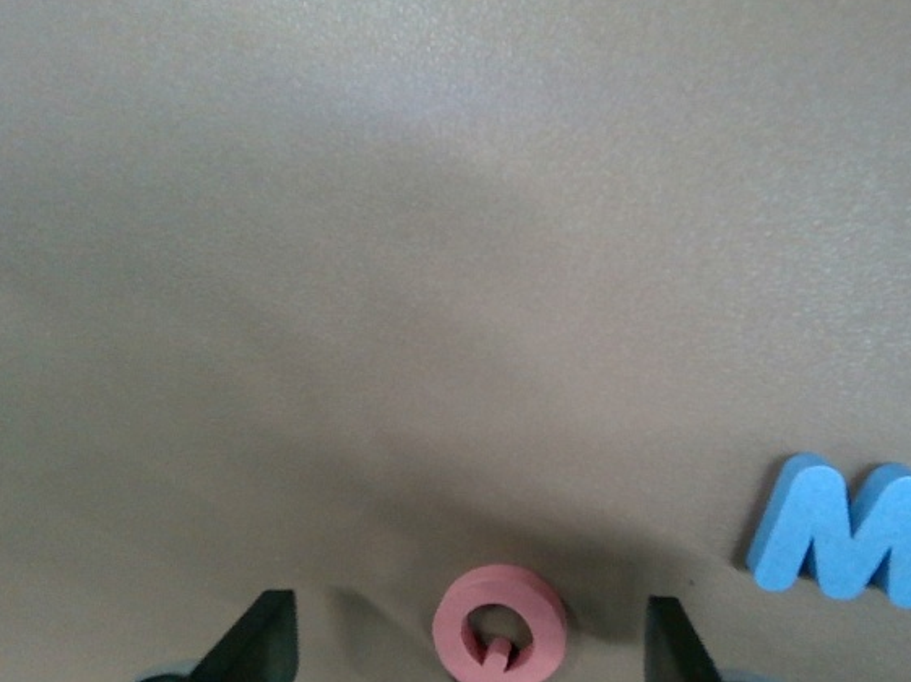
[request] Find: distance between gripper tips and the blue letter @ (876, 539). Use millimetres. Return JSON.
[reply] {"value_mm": 99}
